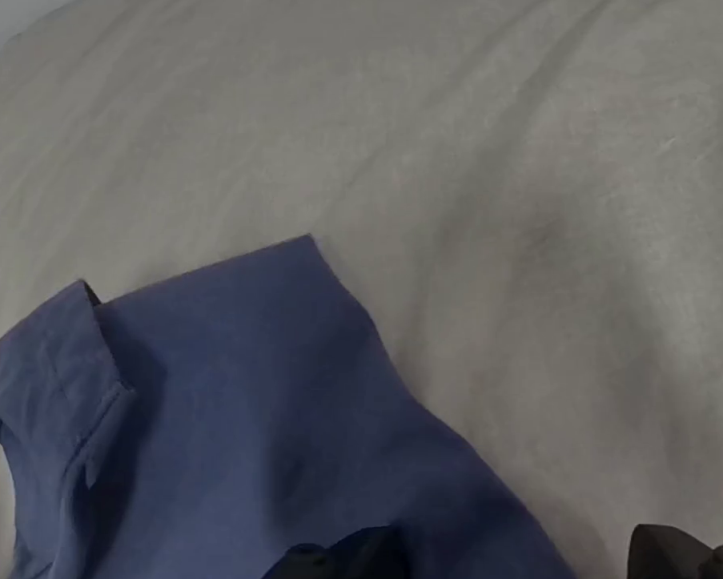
Guess how far the spot at pixel <291, 387> is from the lens.
Options: 2.5 in | 5.4 in
Answer: 5.4 in
depth from camera for the spot at pixel <598, 275>
Options: 10.2 in | 4.8 in | 21.6 in | 2.3 in
Answer: 4.8 in
If you stretched a string from the spot at pixel <467, 487> straight to the spot at pixel <290, 154>, how long would it be?
Options: 5.6 in | 38.4 in | 10.6 in | 20.2 in
Answer: 5.6 in
